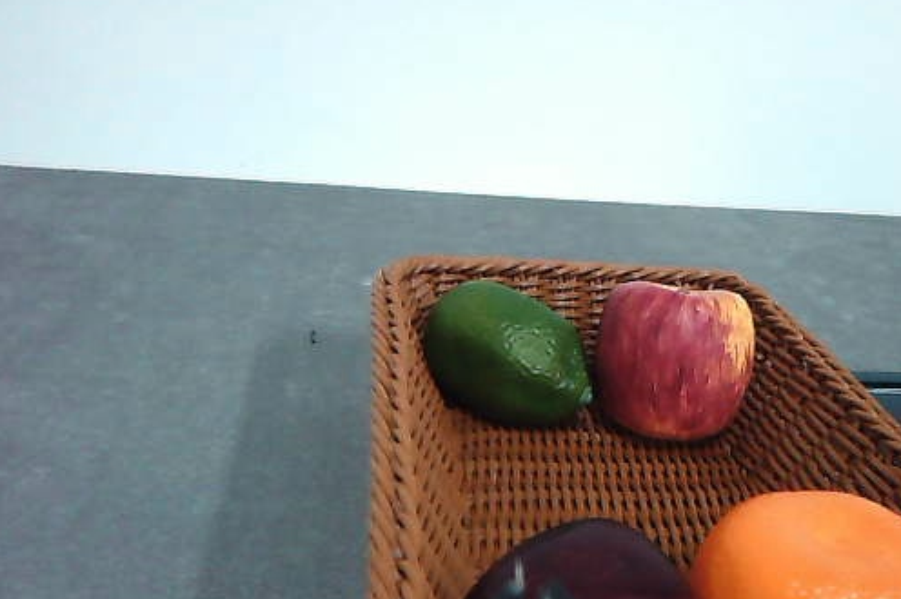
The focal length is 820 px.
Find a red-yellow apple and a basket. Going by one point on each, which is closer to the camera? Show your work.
Red-yellow apple: pixel (674, 358), depth ≈ 34.1 cm
Basket: pixel (404, 523), depth ≈ 22.7 cm
Comparison: 22.7 < 34.1
Answer: basket
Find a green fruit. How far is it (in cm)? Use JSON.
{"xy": [507, 353], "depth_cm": 34.9}
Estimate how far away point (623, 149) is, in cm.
71.5
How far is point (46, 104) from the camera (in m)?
0.615
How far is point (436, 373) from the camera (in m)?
0.372
